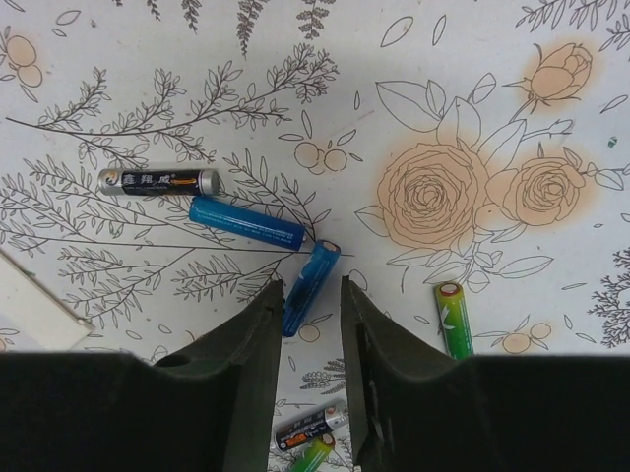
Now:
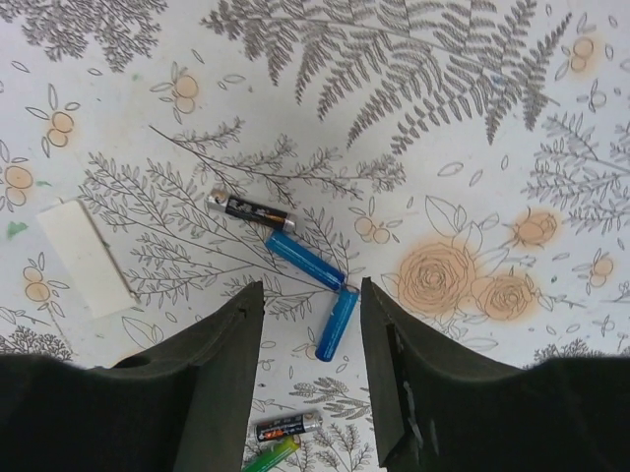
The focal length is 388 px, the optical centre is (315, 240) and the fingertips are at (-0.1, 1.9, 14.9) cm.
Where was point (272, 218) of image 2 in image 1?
[180, 183]
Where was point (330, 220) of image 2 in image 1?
[262, 162]
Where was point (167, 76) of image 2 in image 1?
out of view
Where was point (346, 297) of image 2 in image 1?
[319, 256]
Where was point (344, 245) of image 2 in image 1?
[291, 188]
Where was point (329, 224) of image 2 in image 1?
[262, 167]
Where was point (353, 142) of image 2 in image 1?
[248, 43]
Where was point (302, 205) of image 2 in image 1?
[219, 153]
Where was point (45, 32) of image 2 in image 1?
out of view
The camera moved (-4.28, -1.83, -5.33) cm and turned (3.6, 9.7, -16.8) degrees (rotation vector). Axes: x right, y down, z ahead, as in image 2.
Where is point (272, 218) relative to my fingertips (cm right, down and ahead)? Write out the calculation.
In image 1: (180, 183)
Lens distortion: small
Corrected for the turn = (180, 183) rotated by (-3.6, -9.7, 16.8) degrees = (125, 155)
Disparity in x = 125 − 272 = -147 px
Pixels from centre = 125 − 315 = -190 px
Depth = (focal length × move right − pixels from centre × move ahead) / disparity = (388 × (-4.28) − (-190) × (-5.33)) / (-147) = (-1660.64 − 1012.7) / (-147) = -2673.34 / (-147) = 18.2 cm
Right of the camera = (x − centre x) × depth / focal length = (272 − 315) × 18.2 / 388 = -2.0 cm
Down from the camera = (y − centre y) × depth / focal length = (218 − 240) × 18.2 / 388 = -1.0 cm
From the fingertips = (right, down, depth) − fingertips = (-2.0, -1.0, 18.2) − (-0.1, 1.9, 14.9) = (-1.9, -2.9, 3.3) cm
Would the fingertips close on that exact spot? no
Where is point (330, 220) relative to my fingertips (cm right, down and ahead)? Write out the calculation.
In image 1: (262, 162)
Lens distortion: small
Corrected for the turn = (262, 162) rotated by (-3.6, -9.7, 16.8) degrees = (217, 163)
Disparity in x = 217 − 330 = -113 px
Pixels from centre = 217 − 315 = -98 px
Depth = (focal length × move right − pixels from centre × move ahead) / disparity = (388 × (-4.28) − (-98) × (-5.33)) / (-113) = (-1660.64 − 522.34) / (-113) = -2182.98 / (-113) = 19.3 cm
Right of the camera = (x − centre x) × depth / focal length = (330 − 315) × 19.3 / 388 = 0.7 cm
Down from the camera = (y − centre y) × depth / focal length = (220 − 240) × 19.3 / 388 = -1.0 cm
From the fingertips = (right, down, depth) − fingertips = (0.7, -1.0, 19.3) − (-0.1, 1.9, 14.9) = (0.8, -2.9, 4.4) cm
Would the fingertips close on that exact spot? no
